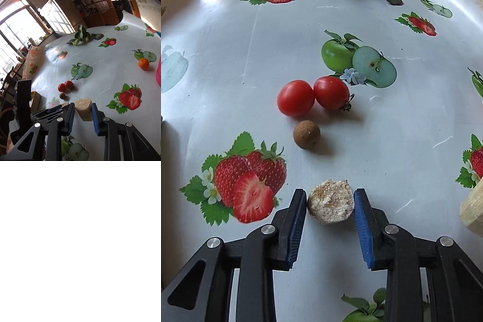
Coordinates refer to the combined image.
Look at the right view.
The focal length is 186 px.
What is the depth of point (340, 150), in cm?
15.4
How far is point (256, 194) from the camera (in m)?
0.130
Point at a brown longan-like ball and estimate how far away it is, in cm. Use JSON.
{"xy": [306, 134], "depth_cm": 13.6}
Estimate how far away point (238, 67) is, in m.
0.168
